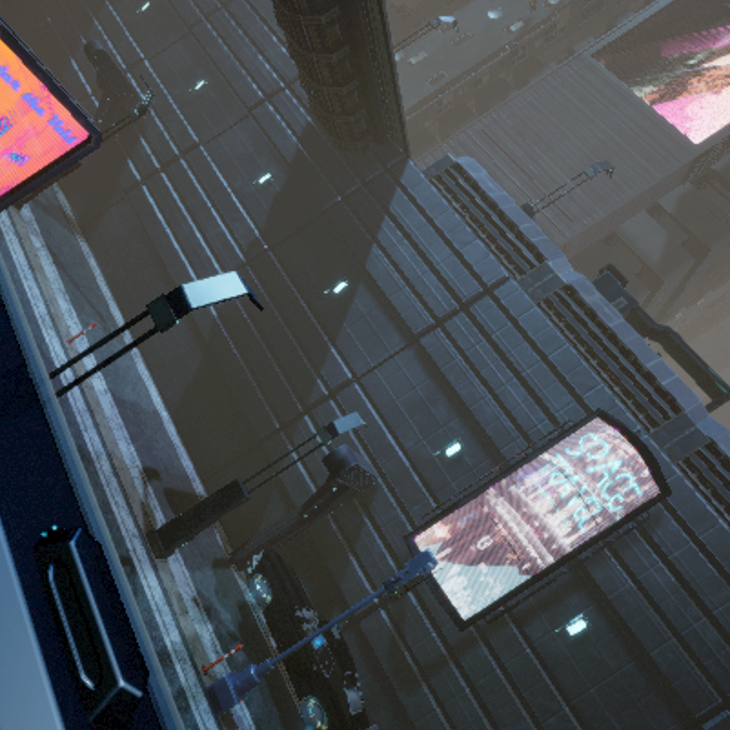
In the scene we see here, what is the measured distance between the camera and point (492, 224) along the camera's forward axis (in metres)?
20.1

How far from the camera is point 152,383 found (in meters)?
19.9

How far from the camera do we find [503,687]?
15.5 metres

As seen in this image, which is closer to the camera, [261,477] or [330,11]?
[330,11]

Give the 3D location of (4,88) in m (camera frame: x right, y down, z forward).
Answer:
(-16.05, -12.33, 24.56)

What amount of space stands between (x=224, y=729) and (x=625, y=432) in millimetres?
11676

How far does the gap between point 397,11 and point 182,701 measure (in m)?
44.5

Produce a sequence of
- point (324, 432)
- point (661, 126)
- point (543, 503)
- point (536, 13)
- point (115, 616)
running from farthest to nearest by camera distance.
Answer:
point (536, 13) → point (661, 126) → point (543, 503) → point (324, 432) → point (115, 616)

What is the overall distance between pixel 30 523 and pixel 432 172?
826 inches

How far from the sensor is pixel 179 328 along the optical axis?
67.6 feet

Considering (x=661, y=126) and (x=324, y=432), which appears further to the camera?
(x=661, y=126)

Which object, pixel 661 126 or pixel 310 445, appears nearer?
pixel 310 445

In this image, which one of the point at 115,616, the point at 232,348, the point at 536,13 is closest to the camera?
the point at 115,616

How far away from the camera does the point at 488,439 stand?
17455mm

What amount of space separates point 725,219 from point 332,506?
2867cm

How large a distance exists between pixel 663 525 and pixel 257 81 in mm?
21265

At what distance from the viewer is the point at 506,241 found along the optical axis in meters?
19.9

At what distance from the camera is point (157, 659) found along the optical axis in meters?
11.1

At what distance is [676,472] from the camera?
16.3 m

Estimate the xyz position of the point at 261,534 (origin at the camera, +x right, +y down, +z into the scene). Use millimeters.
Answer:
(-3130, 5004, 17456)

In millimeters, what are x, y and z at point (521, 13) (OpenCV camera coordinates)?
(10062, -22807, 37304)

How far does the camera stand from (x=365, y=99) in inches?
745

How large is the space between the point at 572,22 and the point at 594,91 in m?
9.60
